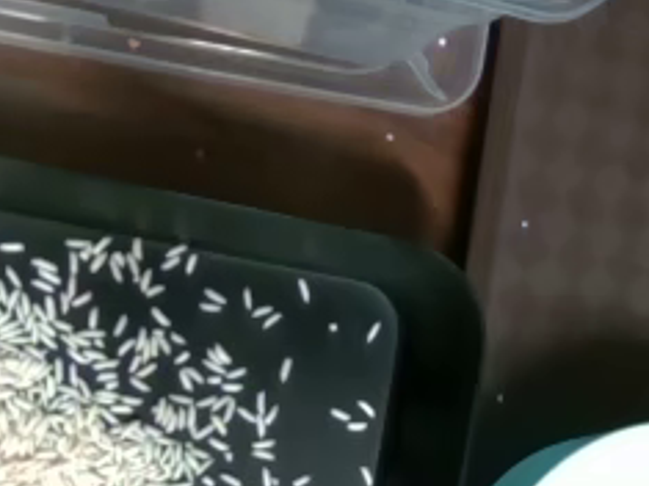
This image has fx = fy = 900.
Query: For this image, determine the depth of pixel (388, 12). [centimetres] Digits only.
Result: 25
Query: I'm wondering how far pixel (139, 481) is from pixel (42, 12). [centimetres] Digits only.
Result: 13
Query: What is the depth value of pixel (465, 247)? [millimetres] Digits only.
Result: 281
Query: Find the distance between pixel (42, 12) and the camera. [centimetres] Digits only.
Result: 25
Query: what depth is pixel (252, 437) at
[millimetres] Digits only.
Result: 259
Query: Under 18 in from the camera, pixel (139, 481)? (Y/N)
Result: Y
